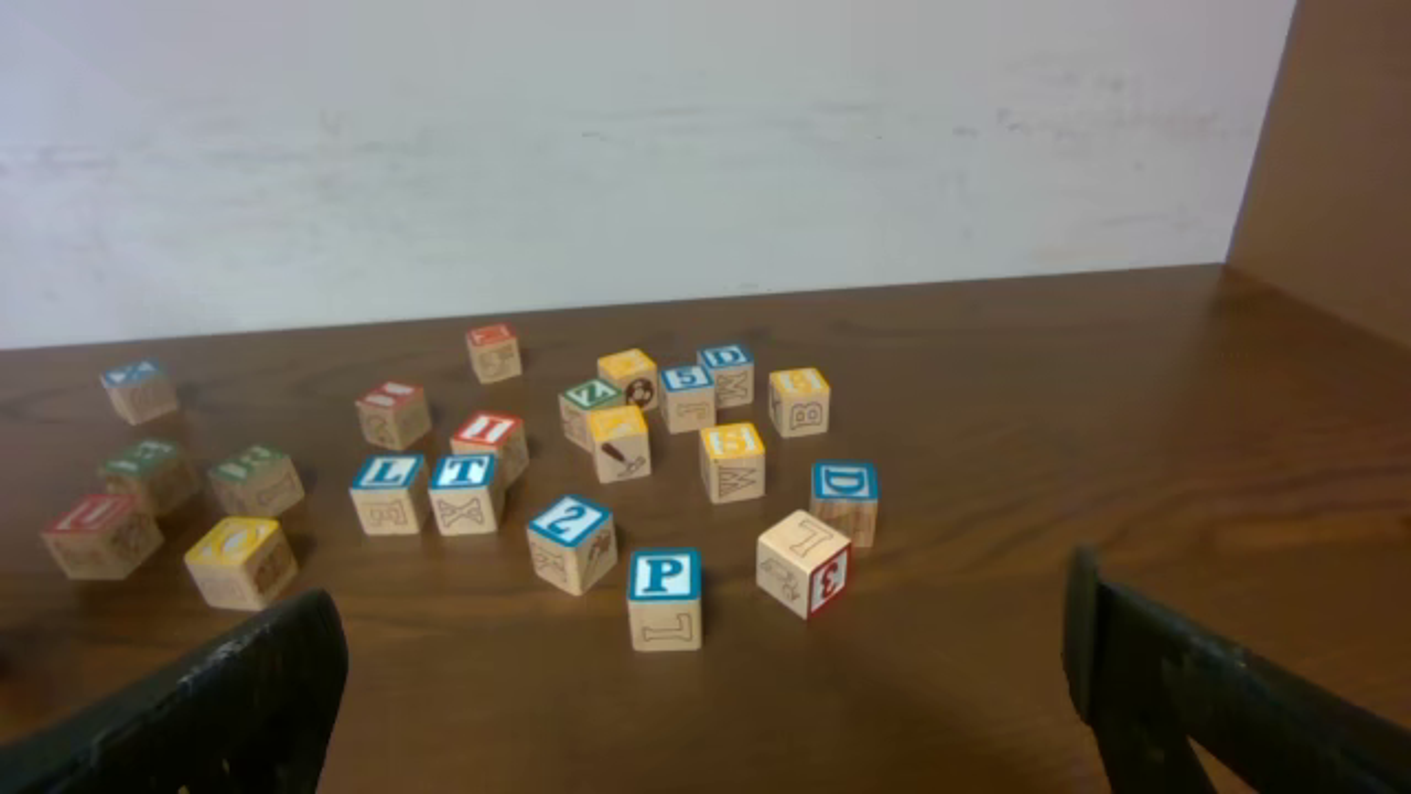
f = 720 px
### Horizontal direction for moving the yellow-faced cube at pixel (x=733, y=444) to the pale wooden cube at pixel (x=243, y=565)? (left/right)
left

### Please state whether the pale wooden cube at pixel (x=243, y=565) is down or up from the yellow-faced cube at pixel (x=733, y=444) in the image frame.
down

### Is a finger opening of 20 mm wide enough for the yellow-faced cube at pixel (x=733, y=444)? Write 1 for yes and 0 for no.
0

